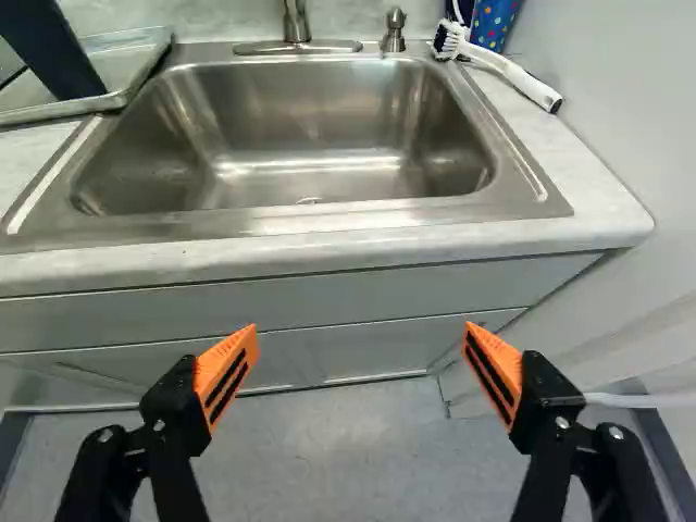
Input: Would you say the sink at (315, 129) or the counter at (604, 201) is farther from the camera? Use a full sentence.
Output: Ranking the sink at (315, 129) and the counter at (604, 201) by depth, the farther comes out as the sink.
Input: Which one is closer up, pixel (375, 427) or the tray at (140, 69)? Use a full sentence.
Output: Depth-wise, of pixel (375, 427) and the tray at (140, 69), the nearer is the tray at (140, 69).
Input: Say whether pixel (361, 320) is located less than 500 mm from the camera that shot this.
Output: yes
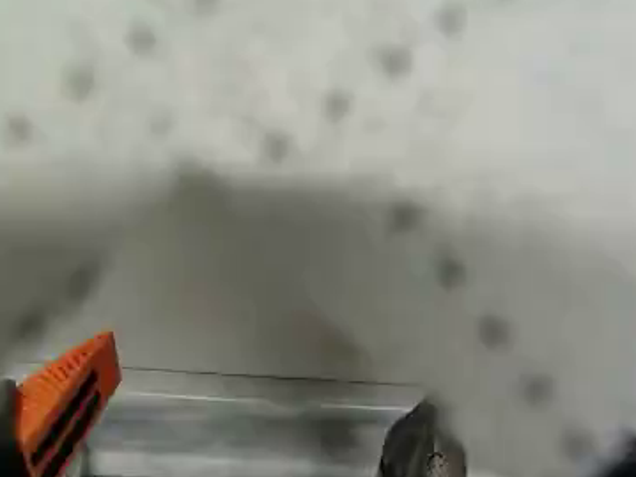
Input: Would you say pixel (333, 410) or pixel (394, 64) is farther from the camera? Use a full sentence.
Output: Ranking pixel (333, 410) and pixel (394, 64) by depth, the farther comes out as pixel (333, 410).
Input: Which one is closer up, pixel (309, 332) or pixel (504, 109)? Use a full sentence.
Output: Depth-wise, of pixel (309, 332) and pixel (504, 109), the nearer is pixel (504, 109).
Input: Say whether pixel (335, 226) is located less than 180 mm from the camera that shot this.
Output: no
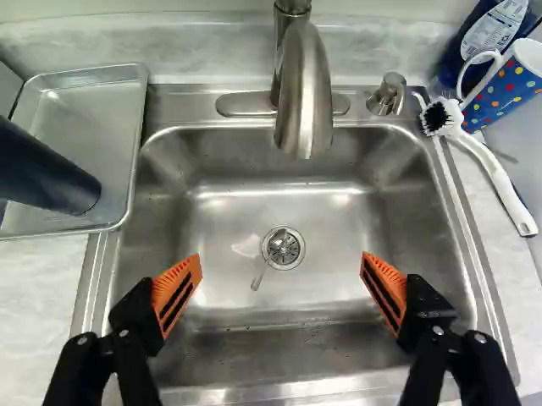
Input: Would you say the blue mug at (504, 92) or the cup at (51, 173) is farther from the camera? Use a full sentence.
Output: Ranking the blue mug at (504, 92) and the cup at (51, 173) by depth, the farther comes out as the blue mug.
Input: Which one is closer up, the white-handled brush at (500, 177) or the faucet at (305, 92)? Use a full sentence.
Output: Depth-wise, of the white-handled brush at (500, 177) and the faucet at (305, 92), the nearer is the faucet.
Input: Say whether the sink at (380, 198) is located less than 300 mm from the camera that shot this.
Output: no
